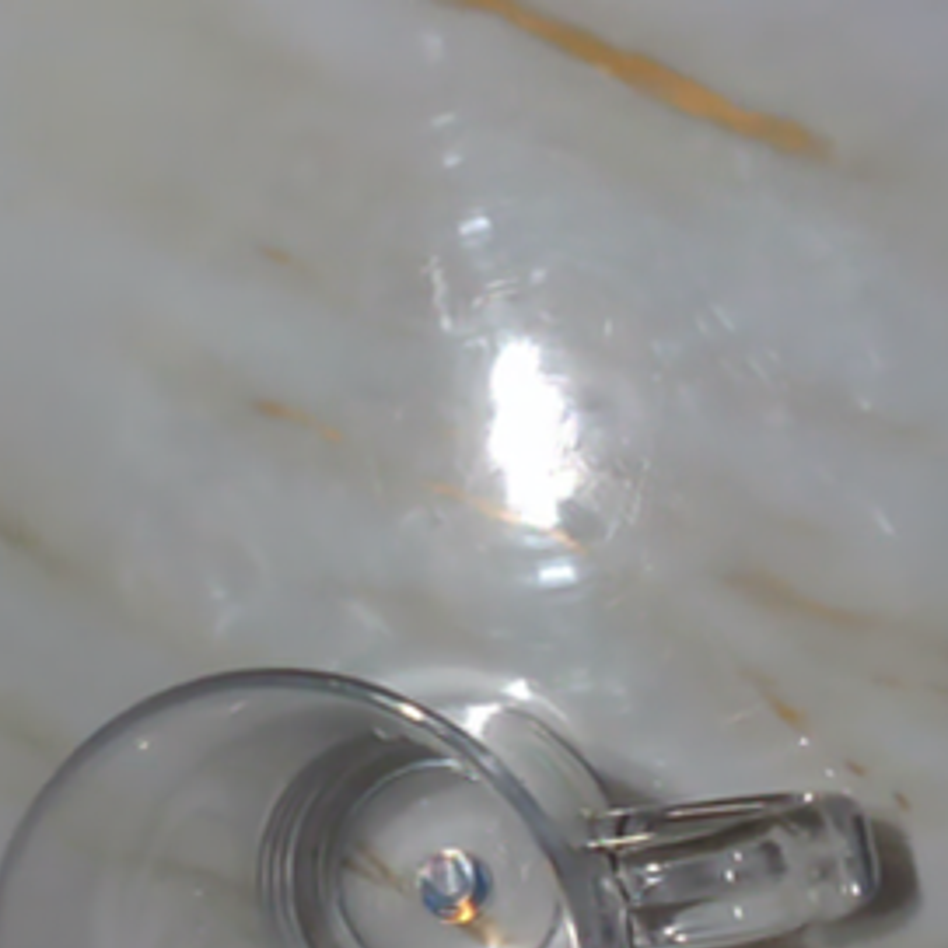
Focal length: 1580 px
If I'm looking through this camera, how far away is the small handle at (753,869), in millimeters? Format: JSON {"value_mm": 309}
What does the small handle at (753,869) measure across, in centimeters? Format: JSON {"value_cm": 3.0}
